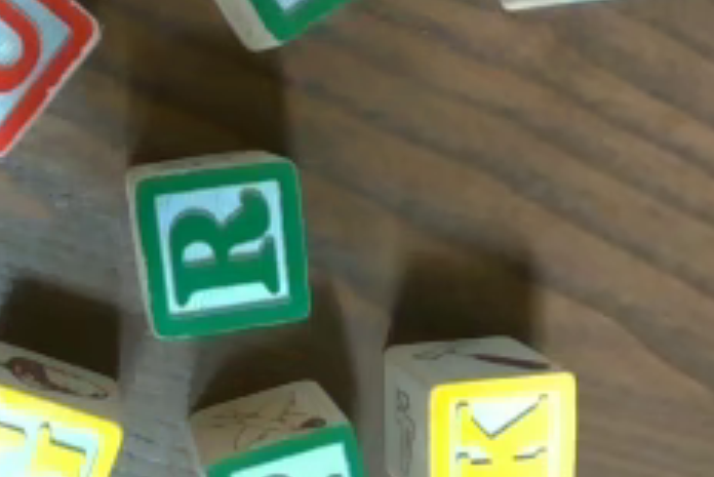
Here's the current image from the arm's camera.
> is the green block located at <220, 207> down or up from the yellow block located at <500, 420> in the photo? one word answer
up
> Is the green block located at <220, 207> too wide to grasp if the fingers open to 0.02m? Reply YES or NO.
YES
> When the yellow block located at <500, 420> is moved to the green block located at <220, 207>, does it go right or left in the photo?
left
